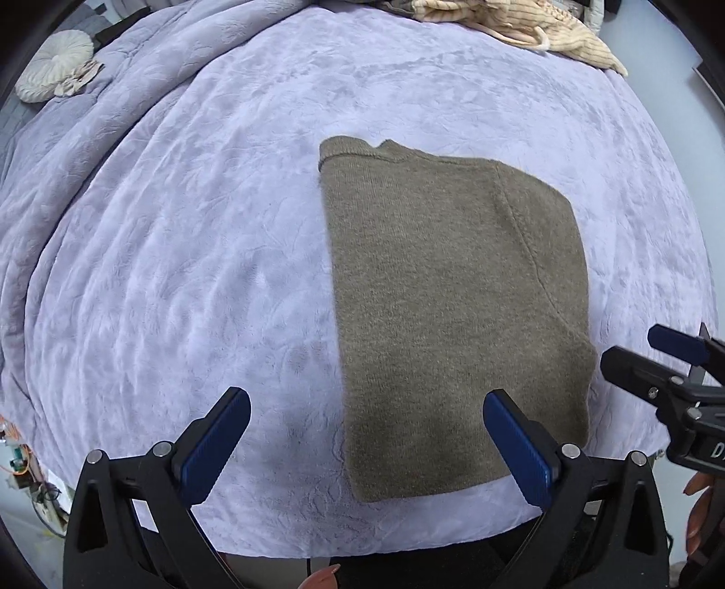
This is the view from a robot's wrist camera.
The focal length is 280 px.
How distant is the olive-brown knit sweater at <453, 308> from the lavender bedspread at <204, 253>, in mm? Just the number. 229
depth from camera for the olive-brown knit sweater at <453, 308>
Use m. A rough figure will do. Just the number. 0.18
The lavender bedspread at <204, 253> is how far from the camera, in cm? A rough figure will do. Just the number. 24
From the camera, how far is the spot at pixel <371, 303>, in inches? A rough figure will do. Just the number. 7
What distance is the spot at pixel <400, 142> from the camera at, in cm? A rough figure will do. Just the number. 25
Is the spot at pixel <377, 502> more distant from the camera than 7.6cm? yes
